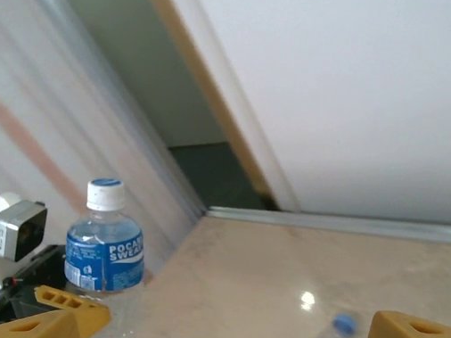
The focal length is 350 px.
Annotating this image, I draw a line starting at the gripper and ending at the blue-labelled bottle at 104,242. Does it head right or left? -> Left
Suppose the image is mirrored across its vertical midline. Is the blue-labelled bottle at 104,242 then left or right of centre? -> Right
